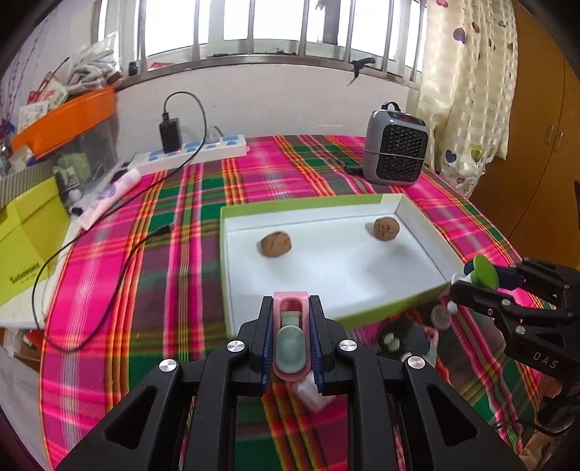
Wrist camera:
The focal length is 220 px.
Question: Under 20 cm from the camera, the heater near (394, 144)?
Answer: no

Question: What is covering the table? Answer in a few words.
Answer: A colourful plaid tablecloth

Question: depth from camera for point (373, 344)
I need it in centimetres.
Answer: 16.8 cm

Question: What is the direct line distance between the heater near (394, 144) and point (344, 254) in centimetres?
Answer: 21.0 cm

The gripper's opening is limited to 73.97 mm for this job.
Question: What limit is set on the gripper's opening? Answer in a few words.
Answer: 73.97 mm

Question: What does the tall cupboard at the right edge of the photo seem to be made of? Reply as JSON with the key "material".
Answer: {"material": "wood"}

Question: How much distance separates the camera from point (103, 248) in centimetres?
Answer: 22.2 cm

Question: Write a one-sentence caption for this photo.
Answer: Black robotic grippers reach over a table by a window, where a shallow white tray holds two small brown objects.

